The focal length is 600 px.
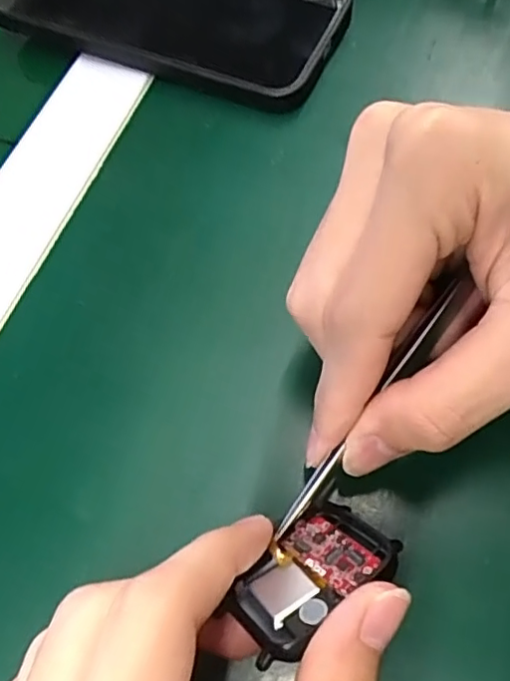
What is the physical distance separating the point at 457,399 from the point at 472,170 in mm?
57

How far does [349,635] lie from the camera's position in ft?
0.453

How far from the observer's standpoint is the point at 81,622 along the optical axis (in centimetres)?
14.1

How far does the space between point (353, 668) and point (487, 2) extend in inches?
11.88

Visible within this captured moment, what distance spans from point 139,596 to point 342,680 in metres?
0.050

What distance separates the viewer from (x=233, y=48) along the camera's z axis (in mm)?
269

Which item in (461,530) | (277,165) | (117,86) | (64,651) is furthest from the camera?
(117,86)

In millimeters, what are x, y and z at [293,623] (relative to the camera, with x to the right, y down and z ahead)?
(10, 72, 149)

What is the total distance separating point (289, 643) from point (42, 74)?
29.7 cm

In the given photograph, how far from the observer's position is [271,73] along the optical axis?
0.258 m

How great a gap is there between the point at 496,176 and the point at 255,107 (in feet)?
0.483

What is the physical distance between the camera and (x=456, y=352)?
0.156 meters

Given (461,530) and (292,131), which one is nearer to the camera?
(461,530)

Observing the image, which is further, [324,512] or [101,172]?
[101,172]

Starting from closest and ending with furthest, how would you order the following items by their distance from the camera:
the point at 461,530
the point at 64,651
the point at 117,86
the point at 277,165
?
the point at 64,651 → the point at 461,530 → the point at 277,165 → the point at 117,86

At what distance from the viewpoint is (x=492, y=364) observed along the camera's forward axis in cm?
14.8

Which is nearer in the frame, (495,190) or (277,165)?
(495,190)

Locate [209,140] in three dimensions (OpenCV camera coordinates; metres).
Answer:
(-0.019, -0.085, 0.260)

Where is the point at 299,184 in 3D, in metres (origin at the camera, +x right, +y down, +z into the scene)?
(0.019, -0.065, 0.253)

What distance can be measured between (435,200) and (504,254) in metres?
0.026

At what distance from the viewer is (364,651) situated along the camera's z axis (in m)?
0.138

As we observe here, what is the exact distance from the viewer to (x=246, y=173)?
254 millimetres

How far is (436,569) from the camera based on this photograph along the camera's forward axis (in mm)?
176
